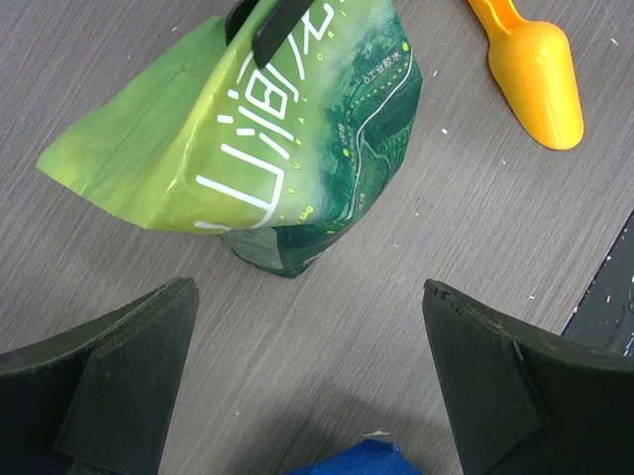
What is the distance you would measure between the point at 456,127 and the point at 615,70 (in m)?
0.163

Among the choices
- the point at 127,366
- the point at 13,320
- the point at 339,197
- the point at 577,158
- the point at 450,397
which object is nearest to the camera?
the point at 127,366

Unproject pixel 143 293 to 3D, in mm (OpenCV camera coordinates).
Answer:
(-154, 47, 341)

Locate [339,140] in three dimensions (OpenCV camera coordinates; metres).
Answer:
(0.012, -0.056, 0.217)

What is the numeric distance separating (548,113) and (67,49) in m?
0.429

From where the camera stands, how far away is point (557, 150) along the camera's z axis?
358 mm

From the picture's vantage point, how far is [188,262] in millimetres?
343

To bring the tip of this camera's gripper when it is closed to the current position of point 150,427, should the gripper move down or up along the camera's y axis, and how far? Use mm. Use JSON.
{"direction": "down", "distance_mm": 34}

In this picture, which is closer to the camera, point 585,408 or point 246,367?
point 585,408

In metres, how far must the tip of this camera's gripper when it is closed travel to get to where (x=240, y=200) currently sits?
0.049

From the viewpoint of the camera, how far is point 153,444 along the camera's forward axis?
0.355 ft

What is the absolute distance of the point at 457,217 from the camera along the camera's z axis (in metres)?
0.353

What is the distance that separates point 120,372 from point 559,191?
387 mm

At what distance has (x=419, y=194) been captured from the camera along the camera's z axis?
13.85 inches

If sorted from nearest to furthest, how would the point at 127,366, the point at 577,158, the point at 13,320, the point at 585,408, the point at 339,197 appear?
the point at 585,408
the point at 127,366
the point at 339,197
the point at 13,320
the point at 577,158

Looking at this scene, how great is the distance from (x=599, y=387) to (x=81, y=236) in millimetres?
378

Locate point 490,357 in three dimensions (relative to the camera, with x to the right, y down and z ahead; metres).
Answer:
(0.042, 0.028, 0.093)

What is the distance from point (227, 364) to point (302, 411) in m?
0.078

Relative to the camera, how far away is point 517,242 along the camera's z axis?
1.163 ft

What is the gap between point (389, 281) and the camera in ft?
1.145

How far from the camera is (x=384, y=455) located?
24.1 centimetres

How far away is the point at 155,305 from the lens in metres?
0.114

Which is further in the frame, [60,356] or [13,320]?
[13,320]

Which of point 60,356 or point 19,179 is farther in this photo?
point 19,179

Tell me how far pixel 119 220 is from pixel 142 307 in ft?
0.863

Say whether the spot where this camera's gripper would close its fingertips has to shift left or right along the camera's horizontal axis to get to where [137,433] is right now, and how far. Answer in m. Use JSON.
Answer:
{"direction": "left", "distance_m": 0.043}

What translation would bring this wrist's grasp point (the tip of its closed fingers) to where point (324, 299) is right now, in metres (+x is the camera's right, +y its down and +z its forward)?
(0.009, 0.035, 0.197)
